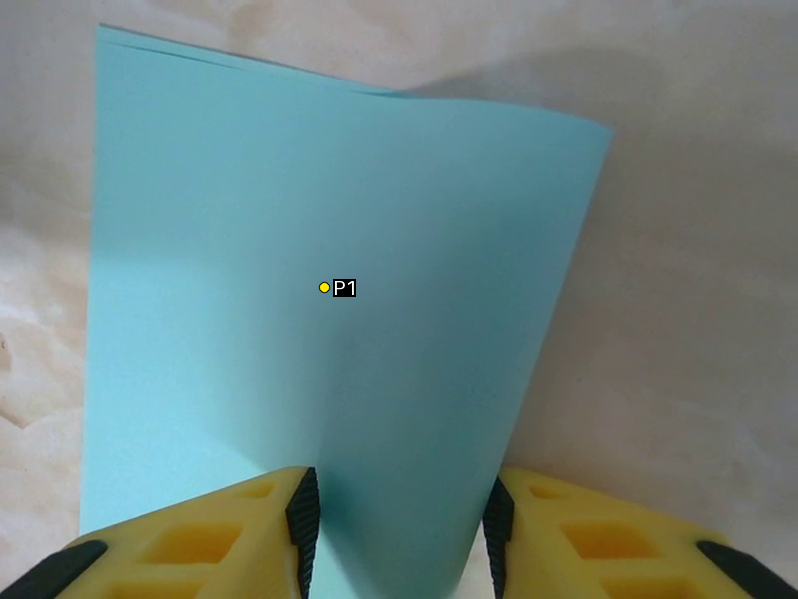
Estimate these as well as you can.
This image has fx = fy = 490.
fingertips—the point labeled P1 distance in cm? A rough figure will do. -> 4
